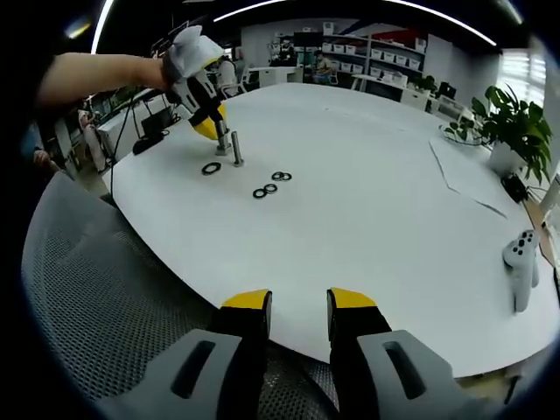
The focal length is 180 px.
Estimate how far from the lens the large washer seen at x=211, y=168 is.
That's 293 mm.
what depth is the studs seen at x=236, y=149 at
Around 271 mm.
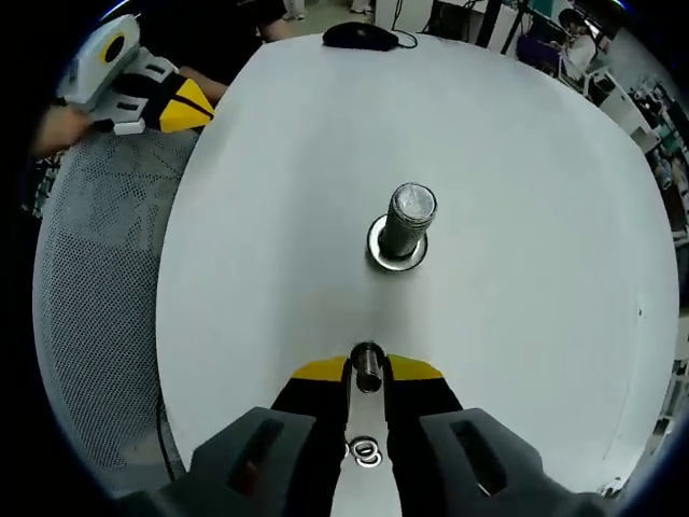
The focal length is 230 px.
Estimate how far from the lens the white table seen at x=537, y=270 is.
That's 138 mm.
what depth is the white desk seen at x=517, y=161 at
Around 164 mm.
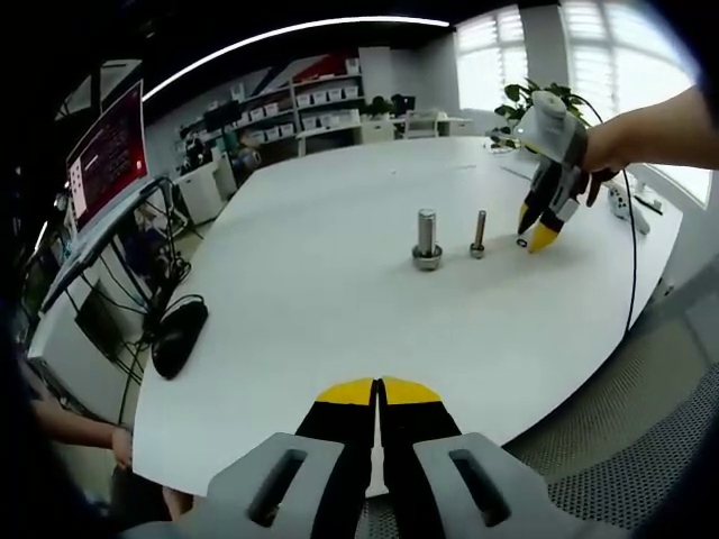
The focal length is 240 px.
Estimate how far from the lens the thin stud seen at x=479, y=234 is.
That's 258 mm.
what depth is point x=263, y=116 at
Around 4026 mm.
